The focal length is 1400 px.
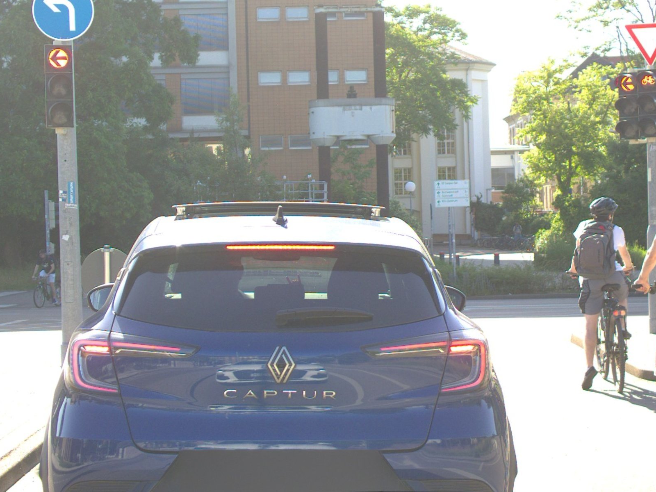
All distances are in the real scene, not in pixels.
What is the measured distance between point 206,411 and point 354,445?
0.53 metres

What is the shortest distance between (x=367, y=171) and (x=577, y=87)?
1215 centimetres

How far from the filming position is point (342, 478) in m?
4.89

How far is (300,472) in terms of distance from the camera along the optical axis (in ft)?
15.9

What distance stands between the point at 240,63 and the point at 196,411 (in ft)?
248

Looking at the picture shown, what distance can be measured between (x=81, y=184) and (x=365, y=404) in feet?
162

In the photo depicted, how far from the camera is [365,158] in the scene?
6730 cm

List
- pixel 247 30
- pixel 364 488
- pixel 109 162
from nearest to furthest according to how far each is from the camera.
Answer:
1. pixel 364 488
2. pixel 109 162
3. pixel 247 30

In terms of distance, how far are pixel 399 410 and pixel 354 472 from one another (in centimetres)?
27

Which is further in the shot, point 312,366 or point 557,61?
point 557,61

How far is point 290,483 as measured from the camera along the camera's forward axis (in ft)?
16.0

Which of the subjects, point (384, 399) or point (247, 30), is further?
point (247, 30)

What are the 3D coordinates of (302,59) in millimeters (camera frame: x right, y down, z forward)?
(-1438, -10470, 79455)

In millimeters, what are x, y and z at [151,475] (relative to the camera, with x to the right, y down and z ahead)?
(-610, 789, 4867)

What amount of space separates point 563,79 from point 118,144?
3378 cm

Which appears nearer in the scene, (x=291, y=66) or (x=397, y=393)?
(x=397, y=393)

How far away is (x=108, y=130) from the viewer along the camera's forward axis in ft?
173

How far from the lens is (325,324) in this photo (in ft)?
16.1

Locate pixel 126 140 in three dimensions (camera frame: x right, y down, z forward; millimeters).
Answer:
(-7635, -4003, 53333)

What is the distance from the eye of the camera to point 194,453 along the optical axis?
190 inches

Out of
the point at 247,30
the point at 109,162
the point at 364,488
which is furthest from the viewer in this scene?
the point at 247,30

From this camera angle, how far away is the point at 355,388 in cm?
487

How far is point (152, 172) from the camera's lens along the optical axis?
181 ft
